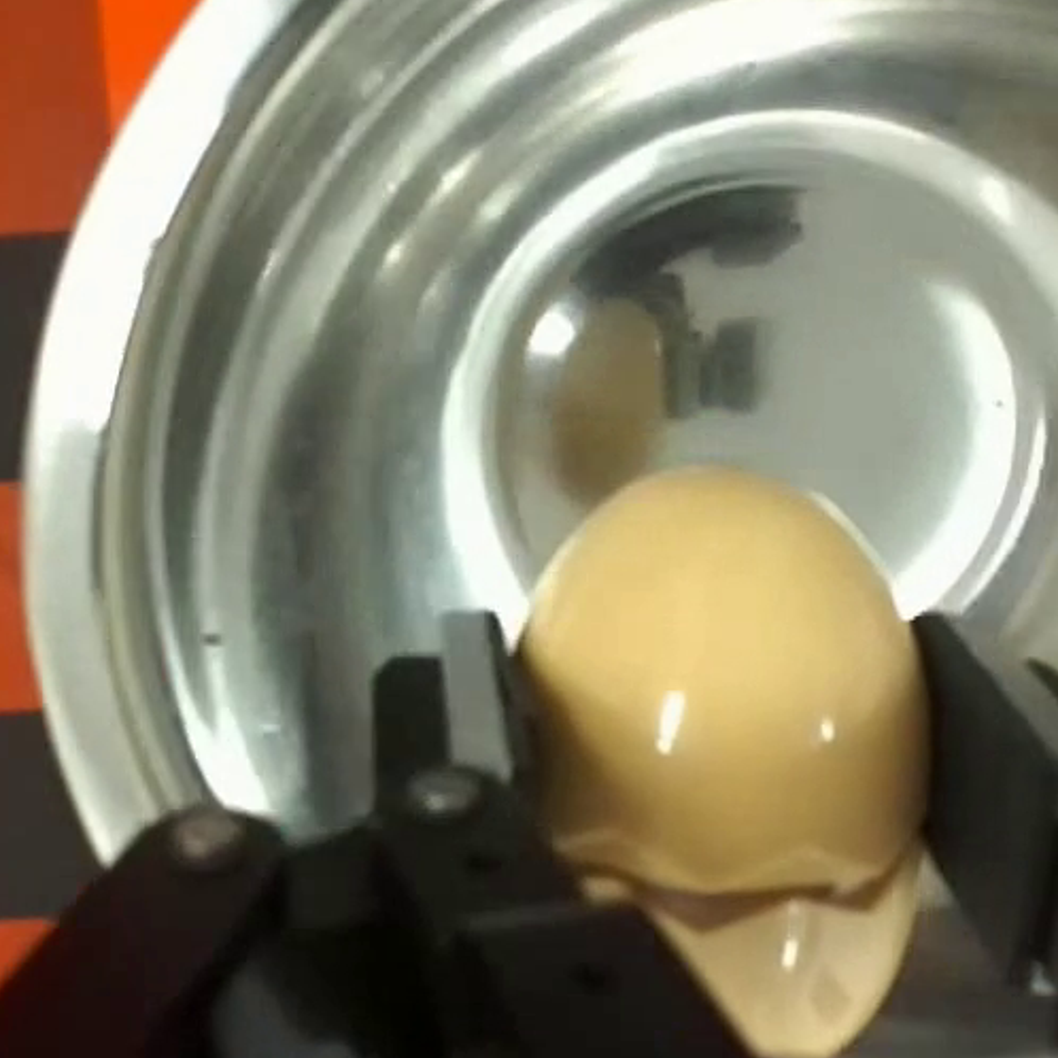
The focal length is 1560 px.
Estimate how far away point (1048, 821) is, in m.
0.13
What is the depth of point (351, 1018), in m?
0.12
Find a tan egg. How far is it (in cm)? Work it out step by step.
Pixel: (723, 672)
Edge pixels: (719, 467), (728, 890)
Apparent size = √((728 - 719)² + (890 - 467)²) = 423 px
Actual size ≈ 4.4 cm
Depth = focal length · actual size / apparent size = 1560 · 4.4 / 423 = 16.2 cm
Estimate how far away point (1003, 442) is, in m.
0.24
